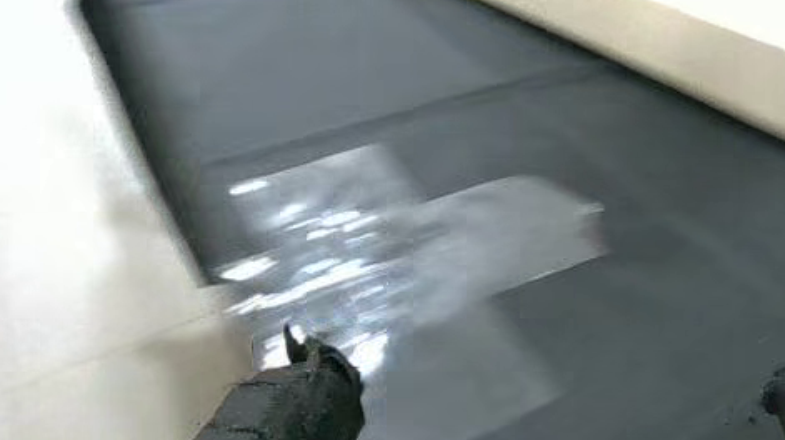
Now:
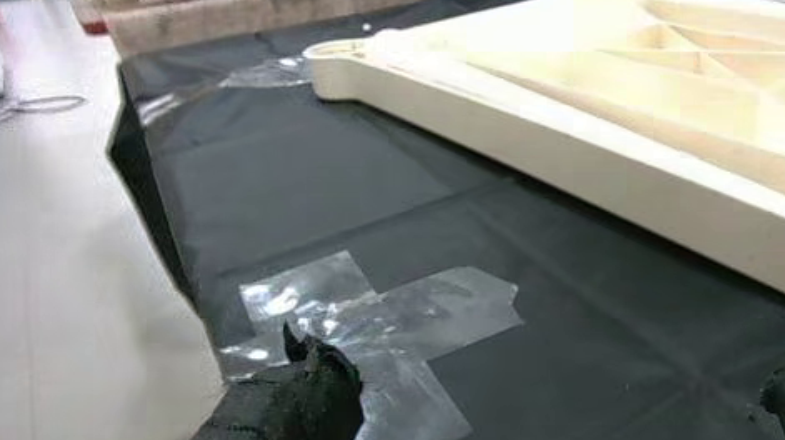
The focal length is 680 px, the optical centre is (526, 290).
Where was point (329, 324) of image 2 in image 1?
[348, 242]
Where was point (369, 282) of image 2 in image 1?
[400, 190]
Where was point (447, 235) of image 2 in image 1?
[495, 133]
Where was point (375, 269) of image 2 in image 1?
[408, 173]
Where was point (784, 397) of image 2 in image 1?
on the gripper
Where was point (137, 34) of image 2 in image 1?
out of view
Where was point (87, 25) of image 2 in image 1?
out of view
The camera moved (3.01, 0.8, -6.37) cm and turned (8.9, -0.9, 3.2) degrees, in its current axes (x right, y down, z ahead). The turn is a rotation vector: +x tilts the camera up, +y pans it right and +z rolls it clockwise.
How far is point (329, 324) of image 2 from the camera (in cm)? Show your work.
Same point in image 1: (348, 242)
Lens distortion: small
With the camera's turn undone = (348, 242) rotated by (-8.9, 0.9, -3.2) degrees = (360, 357)
Shift in y = 357 − 324 = 33 px
Pixels from centre = 357 − 290 = 67 px
Depth = (focal length × move down − pixels from centre × move ahead) / shift = (680 × 0.8 − 67 × (-6.37)) / 33 = (544 − (-426.79)) / 33 = 970.79 / 33 = 29.4 cm
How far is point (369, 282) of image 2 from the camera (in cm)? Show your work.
Same point in image 1: (400, 190)
Lens distortion: small
With the camera's turn undone = (400, 190) rotated by (-8.9, 0.9, -3.2) degrees = (410, 303)
Shift in x = 410 − 369 = 41 px
Pixels from centre = 410 − 526 = -116 px
Depth = (focal length × move right − pixels from centre × move ahead) / shift = (680 × 3.01 − (-116) × (-6.37)) / 41 = (2046.8 − 738.92) / 41 = 1307.88 / 41 = 31.9 cm
